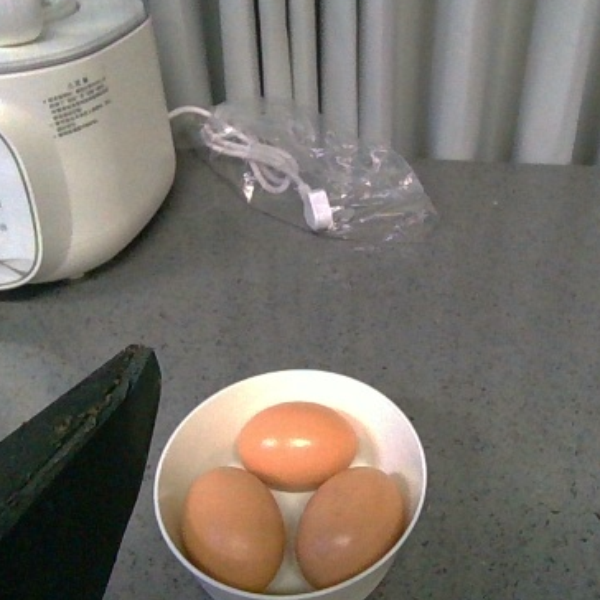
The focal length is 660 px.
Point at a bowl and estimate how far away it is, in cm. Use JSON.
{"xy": [200, 445], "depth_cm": 30.7}
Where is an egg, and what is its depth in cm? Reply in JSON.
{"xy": [295, 442], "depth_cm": 30.6}
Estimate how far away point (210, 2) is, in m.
0.60
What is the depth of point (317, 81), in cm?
63.4
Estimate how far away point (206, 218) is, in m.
0.56
